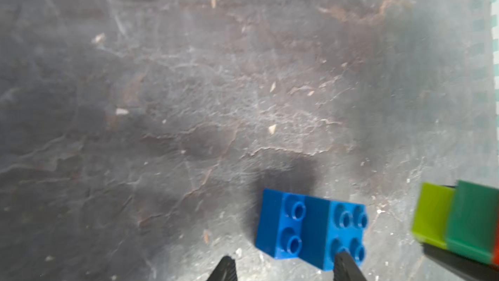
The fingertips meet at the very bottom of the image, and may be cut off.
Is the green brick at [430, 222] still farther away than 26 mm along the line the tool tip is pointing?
Yes
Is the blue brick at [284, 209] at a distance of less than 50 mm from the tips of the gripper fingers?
Yes
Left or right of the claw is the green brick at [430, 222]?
Right
